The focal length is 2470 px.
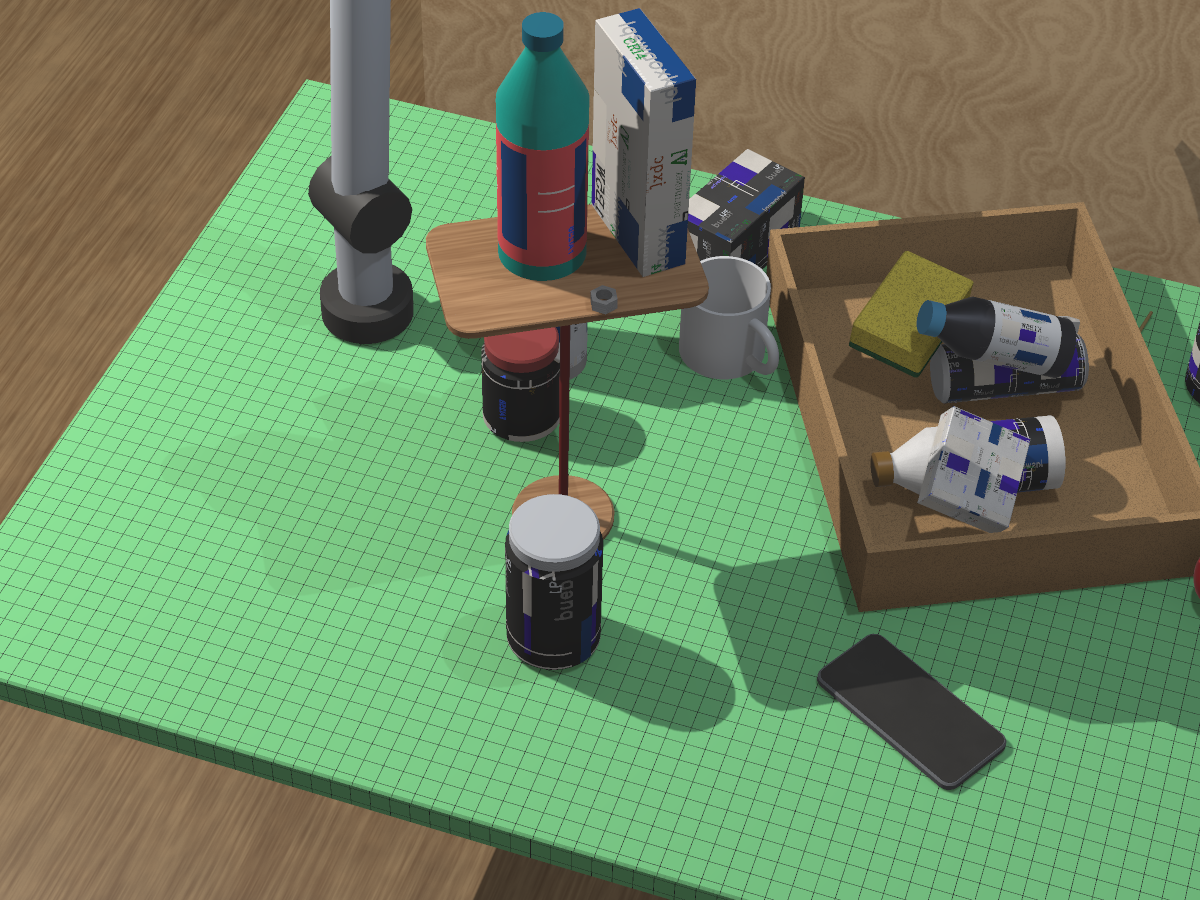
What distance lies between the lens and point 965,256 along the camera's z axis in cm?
233.3

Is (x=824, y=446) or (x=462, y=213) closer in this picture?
(x=824, y=446)

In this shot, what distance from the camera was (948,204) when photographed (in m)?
2.81

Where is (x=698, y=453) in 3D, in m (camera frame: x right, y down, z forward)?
(0.087, 0.003, 2.186)

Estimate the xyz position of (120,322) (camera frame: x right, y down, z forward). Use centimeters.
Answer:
(-63.8, -17.0, 328.3)

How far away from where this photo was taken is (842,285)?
2336mm

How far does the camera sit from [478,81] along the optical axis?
9.570 ft

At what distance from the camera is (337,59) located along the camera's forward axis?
207.2cm

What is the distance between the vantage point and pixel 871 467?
2140mm

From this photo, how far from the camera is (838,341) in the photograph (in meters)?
2.28

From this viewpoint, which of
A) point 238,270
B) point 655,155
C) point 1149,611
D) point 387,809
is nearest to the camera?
point 655,155

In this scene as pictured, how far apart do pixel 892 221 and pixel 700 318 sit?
0.22 metres

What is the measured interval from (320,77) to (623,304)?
6.141ft

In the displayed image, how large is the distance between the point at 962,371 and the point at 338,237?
57.0 cm

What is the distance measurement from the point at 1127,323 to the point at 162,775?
122.0 centimetres

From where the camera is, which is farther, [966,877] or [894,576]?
[894,576]

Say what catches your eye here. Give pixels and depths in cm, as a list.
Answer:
- phone (912, 711): 198.2 cm
- nut (602, 304): 186.9 cm

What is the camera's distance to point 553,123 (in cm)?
179.0
